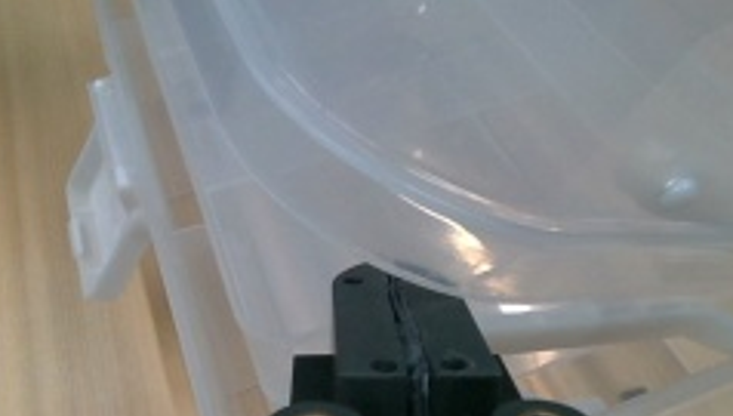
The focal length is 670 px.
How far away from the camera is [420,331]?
0.090m

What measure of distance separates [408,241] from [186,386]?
0.600 ft

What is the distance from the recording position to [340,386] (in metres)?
0.078

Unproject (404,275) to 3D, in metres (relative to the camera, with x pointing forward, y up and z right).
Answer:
(0.123, -0.013, 0.007)

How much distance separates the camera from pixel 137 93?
0.812 feet

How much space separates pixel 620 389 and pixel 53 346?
0.242 m

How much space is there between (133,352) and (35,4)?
323 mm

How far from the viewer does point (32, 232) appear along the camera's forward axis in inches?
13.10

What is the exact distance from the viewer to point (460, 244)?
0.119 metres

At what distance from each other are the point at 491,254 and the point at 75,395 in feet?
0.723

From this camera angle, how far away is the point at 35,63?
1.424 feet

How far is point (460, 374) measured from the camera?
78mm

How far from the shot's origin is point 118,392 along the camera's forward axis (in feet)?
0.884

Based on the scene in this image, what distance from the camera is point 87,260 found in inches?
9.92

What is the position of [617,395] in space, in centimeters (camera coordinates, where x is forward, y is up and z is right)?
(26.8, -7.6, 10.0)

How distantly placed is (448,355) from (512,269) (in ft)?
0.134

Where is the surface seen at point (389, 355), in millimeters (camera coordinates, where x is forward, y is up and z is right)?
(83, -19, 3)

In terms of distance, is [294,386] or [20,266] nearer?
[294,386]
